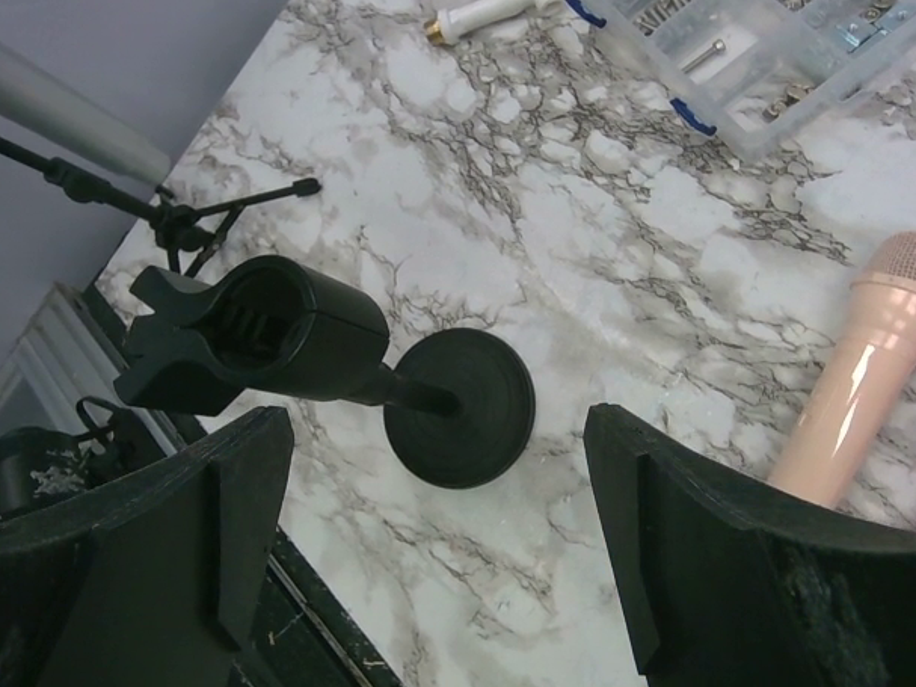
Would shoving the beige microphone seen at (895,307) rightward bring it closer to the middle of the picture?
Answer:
No.
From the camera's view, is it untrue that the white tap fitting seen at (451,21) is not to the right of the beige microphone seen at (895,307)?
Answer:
No.
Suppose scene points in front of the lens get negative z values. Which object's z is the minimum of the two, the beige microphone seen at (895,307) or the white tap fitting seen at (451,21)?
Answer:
The white tap fitting.
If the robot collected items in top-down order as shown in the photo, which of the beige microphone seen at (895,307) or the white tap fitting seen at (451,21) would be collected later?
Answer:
The beige microphone.
